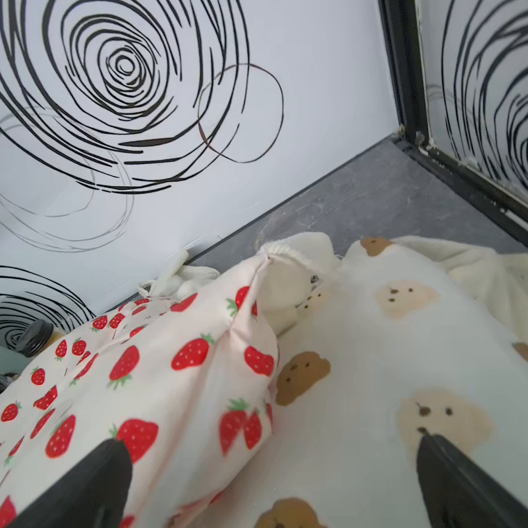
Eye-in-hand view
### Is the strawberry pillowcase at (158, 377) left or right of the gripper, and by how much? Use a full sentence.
Measured left/right from the fingertips, the strawberry pillowcase at (158, 377) sits 5.5 centimetres to the left.

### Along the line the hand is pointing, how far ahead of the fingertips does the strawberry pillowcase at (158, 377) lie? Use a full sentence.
The fingertips would draw level with the strawberry pillowcase at (158, 377) after a forward move of 4.7 centimetres.

